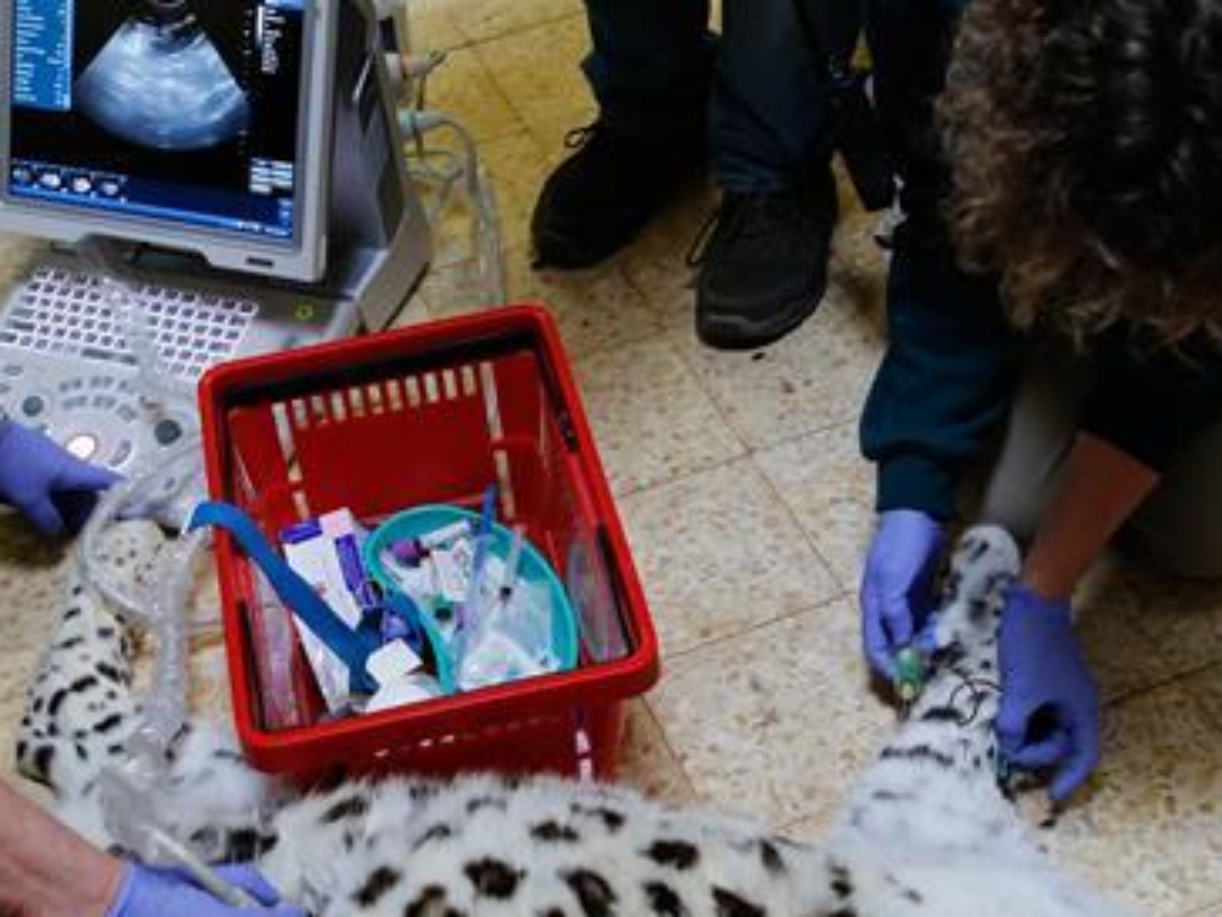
Operator: Is point column 673, row 448 more distant from the camera than 1 metre?
Robot: Yes
Operator: How much distance separates the camera from the red plastic basket? Use m. Number only.
Robot: 1.73
Operator: Need depth of point column 1133, row 623 from the camera. Use m. Number only.
Robot: 1.75
Operator: What's the range from the camera to point column 354, row 377? Use m. Number only.
Robot: 1.66
Operator: I want to know how far point column 998, row 717 is from the camera. Use m. Number only.
Robot: 1.62
